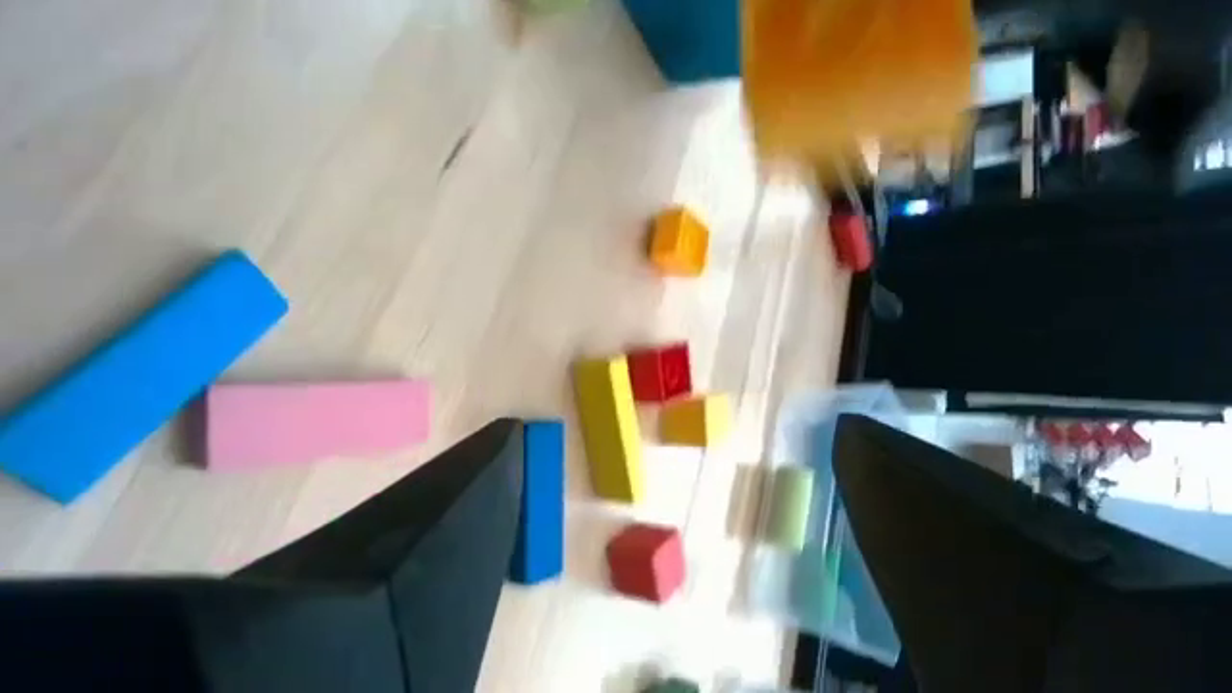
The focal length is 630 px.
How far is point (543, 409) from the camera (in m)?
0.30
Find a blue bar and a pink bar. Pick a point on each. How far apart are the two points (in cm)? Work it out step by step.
Blue bar: at (135, 370), depth ~ 16.1 cm
Pink bar: at (318, 420), depth ~ 20.0 cm
Difference across the image ~ 3.4 cm
Depth difference = 20.0 - 16.1 = 3.9 cm
Total distance = sqrt(difference across the image**2 + depth difference**2) = sqrt(3.4**2 + 3.9**2) = 5.2 cm
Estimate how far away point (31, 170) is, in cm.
15.7
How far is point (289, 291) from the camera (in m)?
0.21
